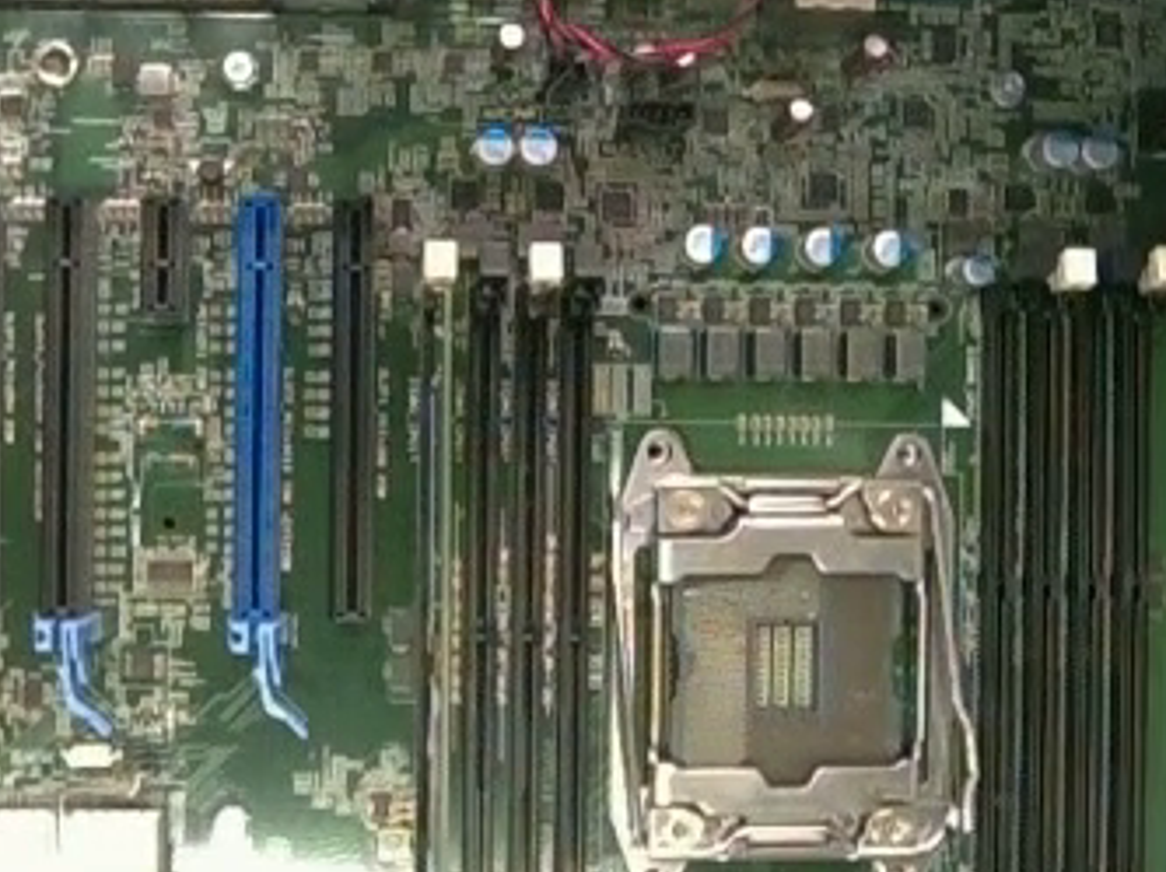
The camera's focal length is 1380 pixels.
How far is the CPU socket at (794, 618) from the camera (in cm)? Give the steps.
True span ≈ 8.3 cm
Endpoints: (794, 478), (794, 856)
Span in pixels = 856 - 478 = 378 px
Depth = focal length × true span / span in pixels = 1380 × 8.3 / 378 = 30.3 cm
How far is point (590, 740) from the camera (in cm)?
30.5
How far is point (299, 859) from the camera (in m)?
0.304
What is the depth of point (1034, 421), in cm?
30.8
